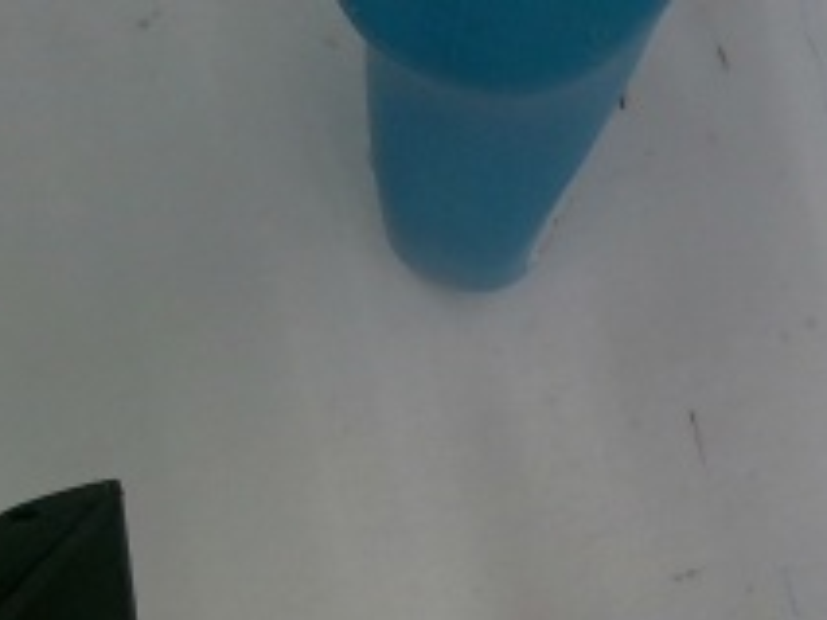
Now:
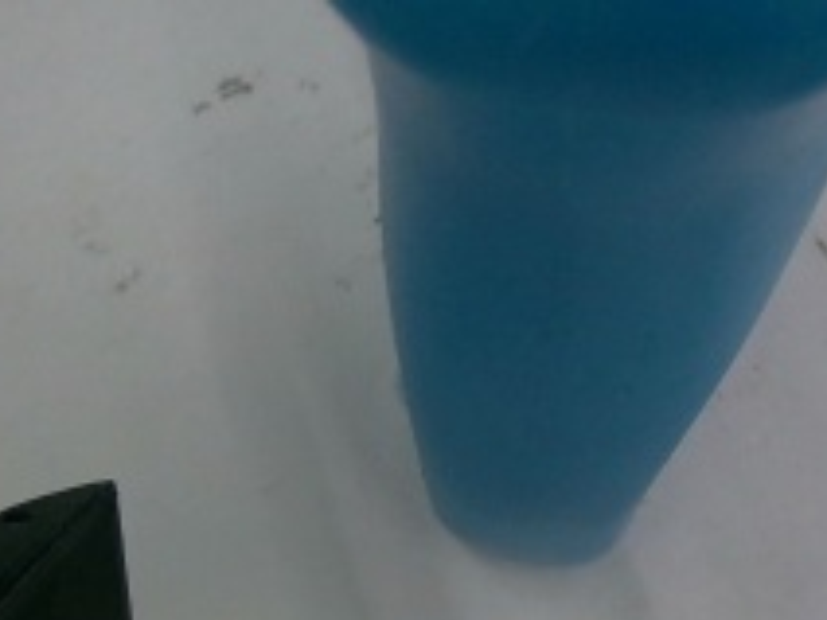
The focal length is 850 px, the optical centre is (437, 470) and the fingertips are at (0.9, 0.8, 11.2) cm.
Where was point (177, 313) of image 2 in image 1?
[189, 54]
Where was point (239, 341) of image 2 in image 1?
[242, 85]
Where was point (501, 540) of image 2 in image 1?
[439, 267]
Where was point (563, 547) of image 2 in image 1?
[481, 279]
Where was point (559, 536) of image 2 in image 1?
[481, 268]
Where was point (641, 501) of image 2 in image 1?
[535, 251]
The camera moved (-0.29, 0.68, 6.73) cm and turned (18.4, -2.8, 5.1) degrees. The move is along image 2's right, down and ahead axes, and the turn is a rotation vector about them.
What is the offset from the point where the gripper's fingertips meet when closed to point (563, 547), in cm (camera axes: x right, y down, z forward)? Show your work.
Match in image 1: (481, 279)
Lens distortion: small
Without the rotation = (481, 279) rotated by (-18.4, 2.8, -5.1) degrees = (517, 550)
Parallax in x = 517 - 563 = -46 px
Pixels from centre = 517 - 437 = 80 px
Depth = (focal length * move right - pixels from centre * move ahead) / parallax = (850 * (-0.29) - 80 * 6.73) / (-46) = (-246.5 - 538.4) / (-46) = -784.9 / (-46) = 17.1 cm
Right of the camera = (x - centre x) * depth / focal length = (563 - 437) * 17.1 / 850 = 2.5 cm
Down from the camera = (y - centre y) * depth / focal length = (547 - 470) * 17.1 / 850 = 1.5 cm
Offset = (right, down, depth) - fingertips = (2.5, 1.5, 17.1) - (0.9, 0.8, 11.2) = (1.6, 0.7, 5.9) cm
Would closing now pinch that exact spot? no
